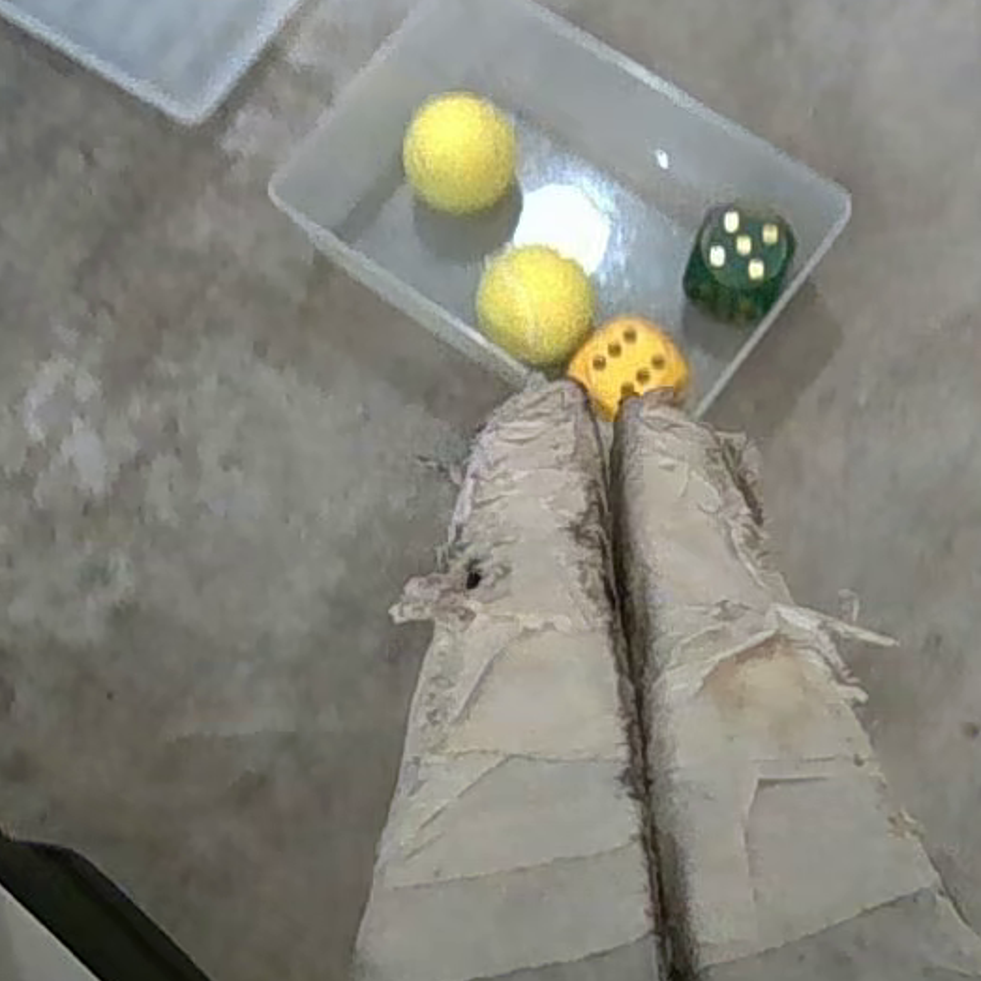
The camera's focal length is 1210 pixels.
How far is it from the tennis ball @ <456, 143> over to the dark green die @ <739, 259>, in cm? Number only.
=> 16.8
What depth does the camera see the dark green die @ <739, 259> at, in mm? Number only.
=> 639
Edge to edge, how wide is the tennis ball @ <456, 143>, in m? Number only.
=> 0.065
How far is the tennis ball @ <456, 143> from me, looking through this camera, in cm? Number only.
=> 66.7
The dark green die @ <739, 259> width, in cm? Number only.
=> 5.1
